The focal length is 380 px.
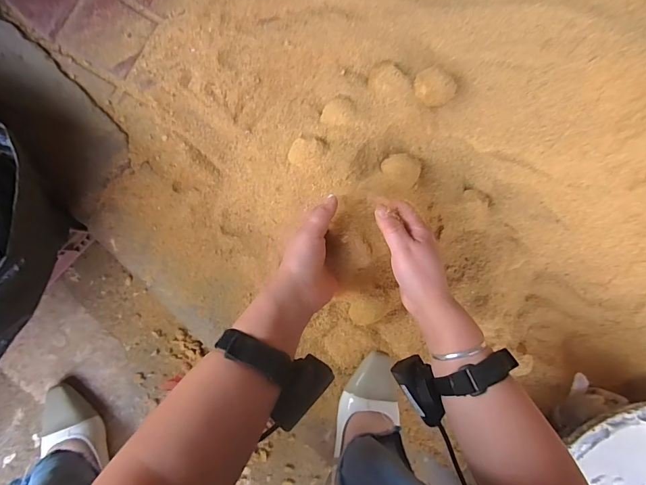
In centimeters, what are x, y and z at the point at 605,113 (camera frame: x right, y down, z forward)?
(37.2, -16.9, 49.5)

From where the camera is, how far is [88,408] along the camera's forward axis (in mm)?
587

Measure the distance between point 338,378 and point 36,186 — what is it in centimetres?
45.0

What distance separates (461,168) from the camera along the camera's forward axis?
0.54m

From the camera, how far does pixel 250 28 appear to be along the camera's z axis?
535 millimetres

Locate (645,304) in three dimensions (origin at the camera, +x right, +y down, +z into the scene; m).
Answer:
(0.517, 0.100, 0.596)

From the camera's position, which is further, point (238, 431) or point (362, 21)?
point (362, 21)

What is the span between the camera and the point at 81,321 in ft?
2.03

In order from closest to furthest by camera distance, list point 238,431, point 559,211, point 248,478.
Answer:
point 238,431 → point 559,211 → point 248,478

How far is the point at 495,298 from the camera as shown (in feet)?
1.77

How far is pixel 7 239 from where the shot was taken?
0.37m

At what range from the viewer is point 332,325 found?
1.788ft

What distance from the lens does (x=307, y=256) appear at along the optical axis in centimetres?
37.2

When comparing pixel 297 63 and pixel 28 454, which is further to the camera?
pixel 28 454

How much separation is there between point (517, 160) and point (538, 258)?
159mm

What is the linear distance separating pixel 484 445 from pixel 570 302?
0.38 m

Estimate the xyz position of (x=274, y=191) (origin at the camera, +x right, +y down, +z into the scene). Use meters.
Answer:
(-0.067, -0.069, 0.518)

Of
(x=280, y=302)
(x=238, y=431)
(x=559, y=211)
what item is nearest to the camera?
(x=238, y=431)

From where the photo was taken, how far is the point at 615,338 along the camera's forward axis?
0.59m

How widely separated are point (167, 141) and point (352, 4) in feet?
1.08

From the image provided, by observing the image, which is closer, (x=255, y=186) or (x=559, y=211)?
(x=255, y=186)

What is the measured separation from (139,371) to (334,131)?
1.615ft

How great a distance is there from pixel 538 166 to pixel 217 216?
46.5cm
